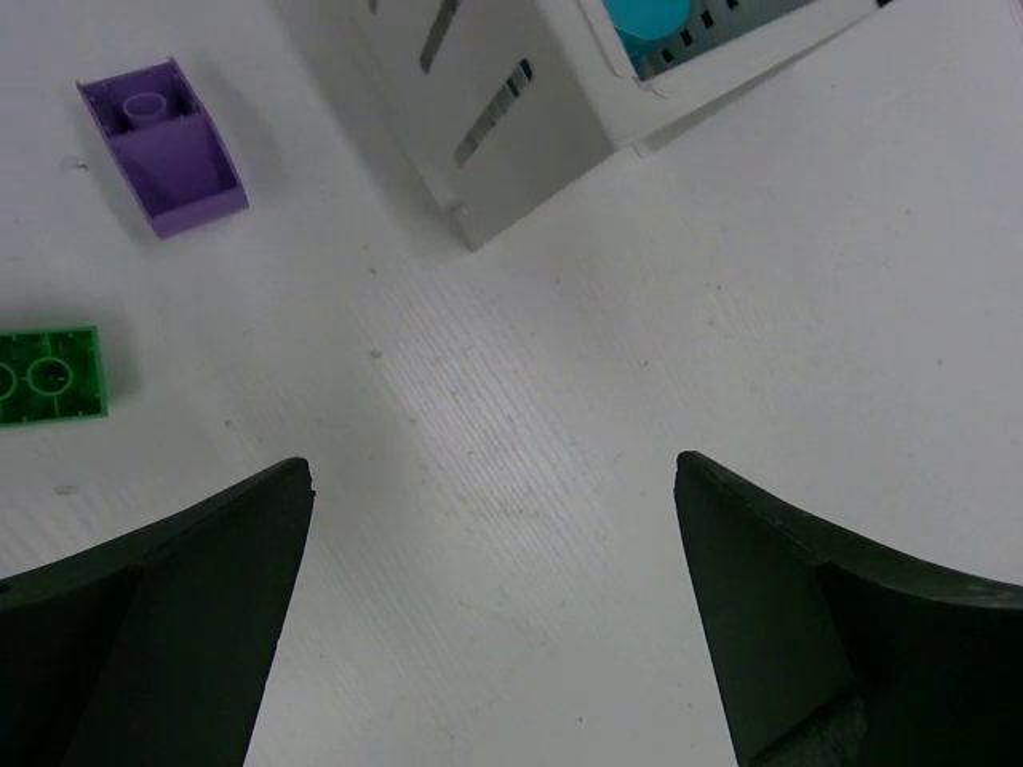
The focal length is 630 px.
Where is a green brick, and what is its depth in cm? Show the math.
Pixel: (51, 368)
Edge pixels: (49, 329), (54, 420)
Apparent size = sqrt((54 - 49)^2 + (420 - 329)^2) = 91 px
Real size ≈ 3.1 cm
Distance = focal length * real size / apparent size = 630 * 3.1 / 91 = 21.5 cm
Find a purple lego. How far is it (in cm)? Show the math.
Pixel: (162, 136)
Edge pixels: (118, 166), (212, 121)
Apparent size = sqrt((212 - 118)^2 + (166 - 121)^2) = 104 px
Real size ≈ 3.3 cm
Distance = focal length * real size / apparent size = 630 * 3.3 / 104 = 20.0 cm
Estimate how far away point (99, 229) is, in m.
0.233
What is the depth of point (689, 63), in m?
0.165
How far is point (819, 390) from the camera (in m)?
0.345
